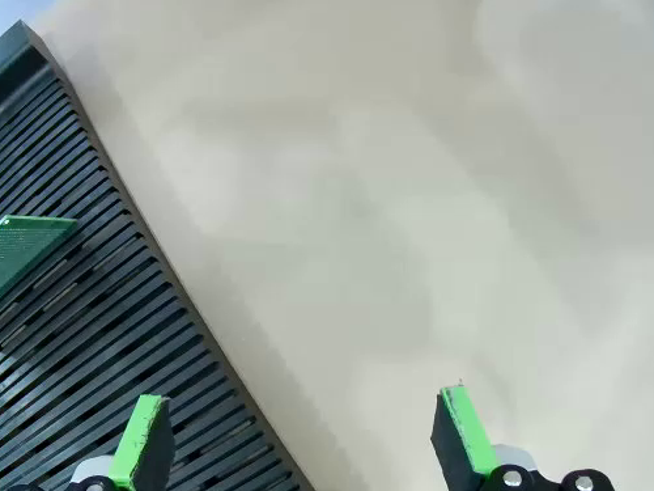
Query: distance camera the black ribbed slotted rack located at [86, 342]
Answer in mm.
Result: 227 mm
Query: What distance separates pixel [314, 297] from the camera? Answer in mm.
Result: 246 mm
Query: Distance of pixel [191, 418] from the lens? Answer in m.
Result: 0.218 m
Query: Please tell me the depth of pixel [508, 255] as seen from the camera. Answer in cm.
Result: 24.5 cm
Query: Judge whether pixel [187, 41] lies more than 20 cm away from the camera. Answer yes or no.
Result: yes
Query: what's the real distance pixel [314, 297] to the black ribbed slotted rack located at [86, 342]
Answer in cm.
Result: 12.5 cm
